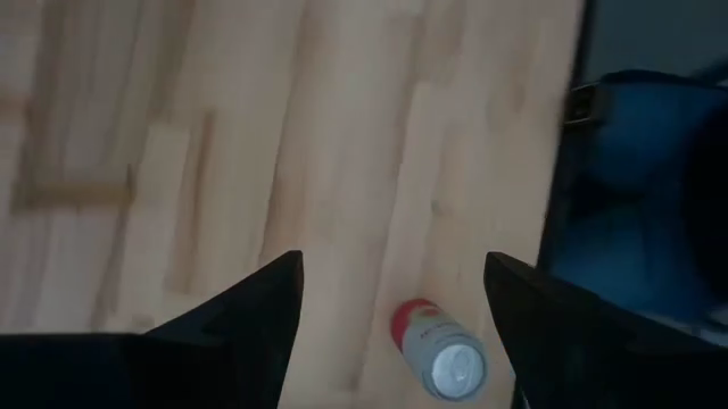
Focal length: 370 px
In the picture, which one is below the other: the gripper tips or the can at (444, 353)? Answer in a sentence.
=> In the picture, the can at (444, 353) is below the gripper tips.
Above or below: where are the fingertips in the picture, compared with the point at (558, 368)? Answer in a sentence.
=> The fingertips appear above the point at (558, 368) in the picture.
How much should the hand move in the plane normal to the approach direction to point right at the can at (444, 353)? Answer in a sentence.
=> Move 2.2 inches to the right and 6.6 inches down.
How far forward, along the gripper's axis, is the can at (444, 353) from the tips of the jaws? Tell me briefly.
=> 6.1 inches forward.
